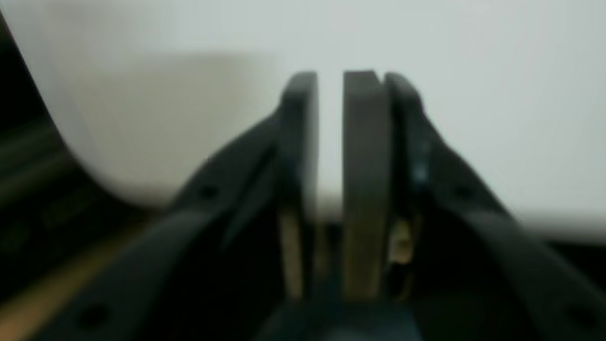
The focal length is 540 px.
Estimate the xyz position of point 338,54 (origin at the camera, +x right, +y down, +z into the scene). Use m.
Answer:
(0.012, -0.040, 0.181)

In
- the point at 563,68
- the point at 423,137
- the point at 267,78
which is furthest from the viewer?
the point at 267,78

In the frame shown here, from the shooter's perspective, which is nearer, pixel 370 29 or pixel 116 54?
pixel 370 29

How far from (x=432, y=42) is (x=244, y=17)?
0.08 metres

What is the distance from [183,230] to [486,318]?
4.4 centimetres

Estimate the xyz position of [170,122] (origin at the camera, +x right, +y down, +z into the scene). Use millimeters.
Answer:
(-63, -24, 264)

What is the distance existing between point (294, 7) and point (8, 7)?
20.5 centimetres

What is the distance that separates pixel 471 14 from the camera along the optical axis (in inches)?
5.71

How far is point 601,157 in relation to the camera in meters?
0.14

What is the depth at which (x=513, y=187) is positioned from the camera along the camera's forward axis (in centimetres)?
16.5

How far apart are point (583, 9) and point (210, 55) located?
14.4 cm

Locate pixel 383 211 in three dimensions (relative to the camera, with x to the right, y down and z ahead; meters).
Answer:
(0.014, 0.007, 0.094)

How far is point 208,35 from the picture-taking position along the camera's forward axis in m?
0.22

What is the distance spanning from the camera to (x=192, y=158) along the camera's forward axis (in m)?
0.27

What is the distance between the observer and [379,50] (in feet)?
0.56

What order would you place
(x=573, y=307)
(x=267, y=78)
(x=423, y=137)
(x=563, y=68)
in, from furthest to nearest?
(x=267, y=78), (x=563, y=68), (x=423, y=137), (x=573, y=307)

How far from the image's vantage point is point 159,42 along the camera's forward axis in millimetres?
238

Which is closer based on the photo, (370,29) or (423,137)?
(423,137)

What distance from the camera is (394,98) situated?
0.10m

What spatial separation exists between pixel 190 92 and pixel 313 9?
0.09 meters

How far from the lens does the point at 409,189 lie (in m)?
0.09

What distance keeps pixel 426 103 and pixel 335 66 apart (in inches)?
1.40

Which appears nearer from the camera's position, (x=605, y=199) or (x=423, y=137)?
(x=423, y=137)
